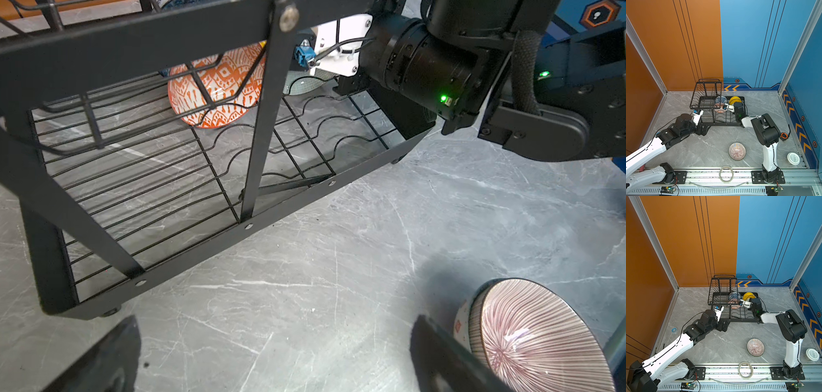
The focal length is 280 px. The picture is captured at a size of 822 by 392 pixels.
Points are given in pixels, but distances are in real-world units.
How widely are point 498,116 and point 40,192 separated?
0.272 meters

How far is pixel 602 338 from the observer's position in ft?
1.270

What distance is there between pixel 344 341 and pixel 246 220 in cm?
15.4

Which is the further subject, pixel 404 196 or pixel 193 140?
pixel 404 196

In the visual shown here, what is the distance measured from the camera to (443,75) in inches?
9.27

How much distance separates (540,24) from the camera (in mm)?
191

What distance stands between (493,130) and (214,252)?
10.07 inches

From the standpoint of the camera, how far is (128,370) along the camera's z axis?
81 millimetres

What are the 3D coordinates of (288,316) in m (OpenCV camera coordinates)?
(-0.027, 0.111, 0.290)

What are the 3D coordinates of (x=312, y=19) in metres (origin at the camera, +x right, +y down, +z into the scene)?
(-0.001, -0.064, 0.104)

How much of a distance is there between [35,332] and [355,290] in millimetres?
301

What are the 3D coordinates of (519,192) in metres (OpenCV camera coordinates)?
(0.295, -0.008, 0.449)

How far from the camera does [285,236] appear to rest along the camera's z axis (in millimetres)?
320

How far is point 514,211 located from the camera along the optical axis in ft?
1.412

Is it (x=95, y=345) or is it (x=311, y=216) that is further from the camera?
(x=311, y=216)

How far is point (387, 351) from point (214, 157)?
27.2 centimetres

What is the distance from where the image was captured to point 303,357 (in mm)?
280

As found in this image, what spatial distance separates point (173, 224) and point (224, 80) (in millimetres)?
180

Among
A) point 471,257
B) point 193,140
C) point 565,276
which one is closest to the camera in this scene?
point 193,140

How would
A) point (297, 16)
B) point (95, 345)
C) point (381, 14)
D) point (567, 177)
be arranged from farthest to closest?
point (567, 177), point (381, 14), point (297, 16), point (95, 345)

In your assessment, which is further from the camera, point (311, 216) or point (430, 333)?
point (311, 216)

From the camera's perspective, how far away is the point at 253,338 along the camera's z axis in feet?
0.896

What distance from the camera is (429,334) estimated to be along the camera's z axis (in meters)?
0.096
